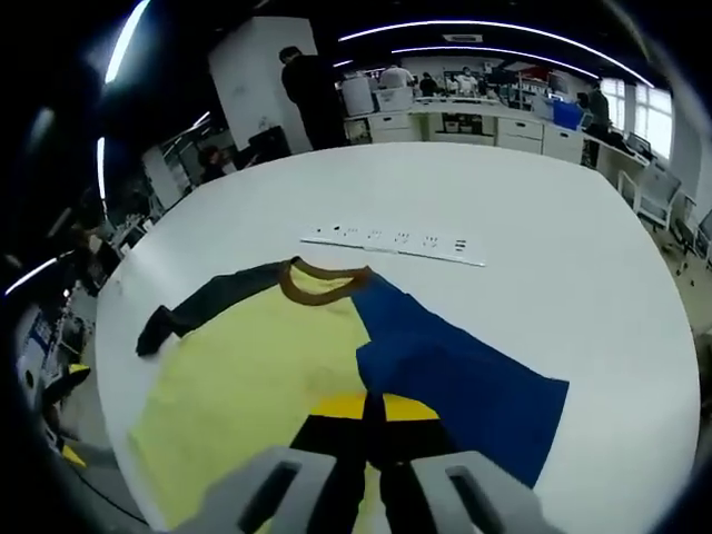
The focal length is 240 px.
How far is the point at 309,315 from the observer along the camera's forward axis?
264 mm

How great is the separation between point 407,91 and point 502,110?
3.126ft

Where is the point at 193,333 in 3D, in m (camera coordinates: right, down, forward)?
(-0.272, 0.077, 0.284)

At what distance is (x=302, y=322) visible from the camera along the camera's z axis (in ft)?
0.85

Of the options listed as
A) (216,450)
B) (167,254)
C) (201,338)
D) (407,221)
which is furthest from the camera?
(167,254)

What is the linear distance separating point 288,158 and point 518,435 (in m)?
1.20

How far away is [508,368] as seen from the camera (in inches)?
6.41

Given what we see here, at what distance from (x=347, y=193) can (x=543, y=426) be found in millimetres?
522

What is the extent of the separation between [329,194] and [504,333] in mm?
458

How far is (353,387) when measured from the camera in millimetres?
196

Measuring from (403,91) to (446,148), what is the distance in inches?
59.64

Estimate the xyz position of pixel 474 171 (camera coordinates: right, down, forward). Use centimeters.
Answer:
(25.3, -26.7, 47.3)

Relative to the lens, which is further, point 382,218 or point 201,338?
point 382,218

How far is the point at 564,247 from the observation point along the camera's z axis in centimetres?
26.1

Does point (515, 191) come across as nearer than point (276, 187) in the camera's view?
Yes

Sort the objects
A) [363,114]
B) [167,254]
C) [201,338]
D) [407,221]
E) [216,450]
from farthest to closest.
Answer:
1. [363,114]
2. [167,254]
3. [407,221]
4. [201,338]
5. [216,450]

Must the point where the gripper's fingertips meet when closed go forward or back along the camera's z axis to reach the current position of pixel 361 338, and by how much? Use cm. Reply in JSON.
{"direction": "forward", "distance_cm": 10.2}

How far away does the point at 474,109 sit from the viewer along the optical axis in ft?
5.09

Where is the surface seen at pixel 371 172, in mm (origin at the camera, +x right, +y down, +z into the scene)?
(6, -286, 557)

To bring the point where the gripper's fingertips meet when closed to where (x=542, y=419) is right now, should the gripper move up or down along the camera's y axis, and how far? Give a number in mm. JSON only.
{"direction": "down", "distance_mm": 53}

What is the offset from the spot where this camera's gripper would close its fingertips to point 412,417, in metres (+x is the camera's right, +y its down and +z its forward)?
(0.007, 0.000, -0.044)

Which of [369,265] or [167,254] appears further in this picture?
[167,254]

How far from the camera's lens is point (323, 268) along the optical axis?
0.33m

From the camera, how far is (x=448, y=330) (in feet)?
0.71

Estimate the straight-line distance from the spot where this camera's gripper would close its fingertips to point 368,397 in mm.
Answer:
24

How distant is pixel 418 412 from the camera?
0.288 feet

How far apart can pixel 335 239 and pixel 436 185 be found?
0.818 ft
